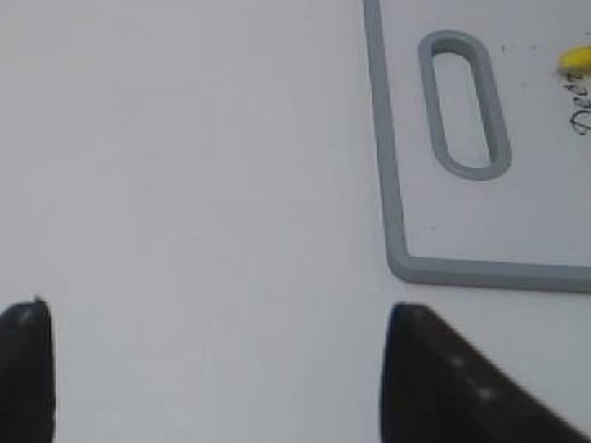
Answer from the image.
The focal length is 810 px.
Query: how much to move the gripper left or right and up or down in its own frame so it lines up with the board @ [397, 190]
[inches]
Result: 3.7 in to the right, then 3.5 in down
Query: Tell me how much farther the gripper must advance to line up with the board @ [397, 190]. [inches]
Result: approximately 10.8 in
